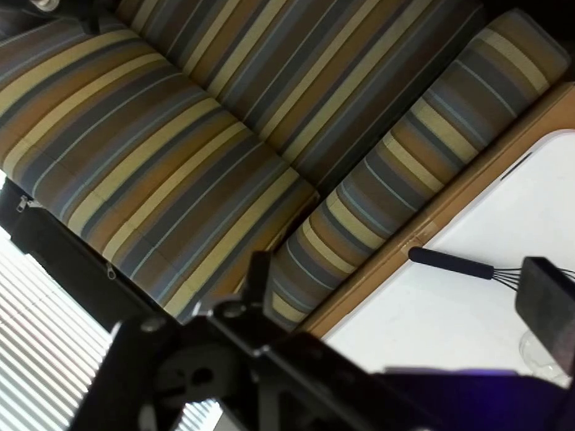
Input: How far back from the lens is the jar located at 532,357?
A: 1468 mm
B: 688 mm
Output: B
Input: Is pixel 400,15 more distant from the camera than 600 mm?
A: No
B: Yes
Output: B
Input: Tell me the distance between the camera and pixel 455,316.
A: 339 mm
B: 162 mm
C: 711 mm
Output: C
Input: How far does pixel 270,413 sit from the jar located at 532,357?
A: 729 mm
B: 1555 mm
Output: A
Input: Can you measure pixel 291,21 to pixel 141,107?
A: 164 mm
B: 340 mm
Output: B
Input: In terms of distance from the camera, does pixel 96,104 exceed pixel 270,413?
A: No
B: Yes
Output: B
Input: What depth does the camera see pixel 141,107 at?
A: 864 mm
B: 1389 mm
C: 335 mm
D: 538 mm
Output: A
Input: Tell me the distance between the camera and pixel 334,174.
A: 1401 mm
B: 977 mm
C: 681 mm
D: 2008 mm
Output: B
